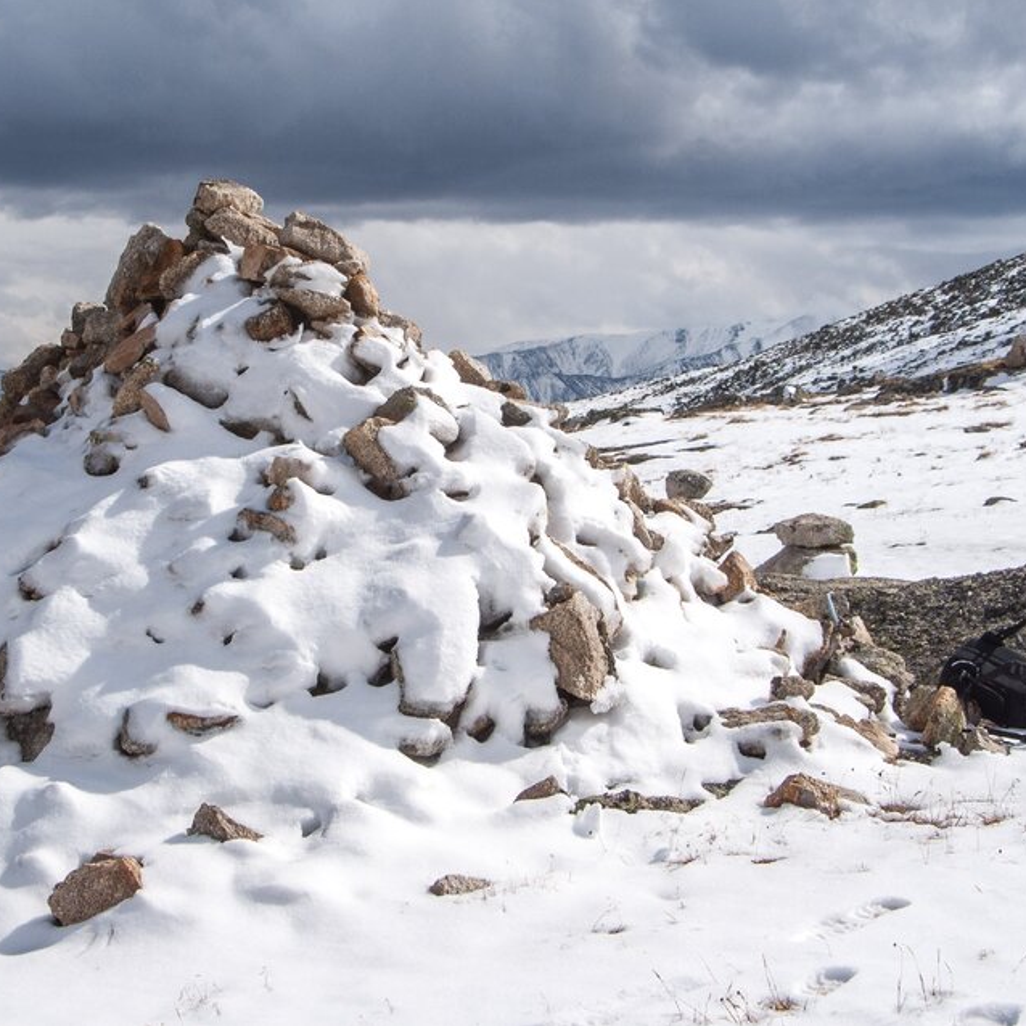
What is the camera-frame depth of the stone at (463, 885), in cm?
696.1
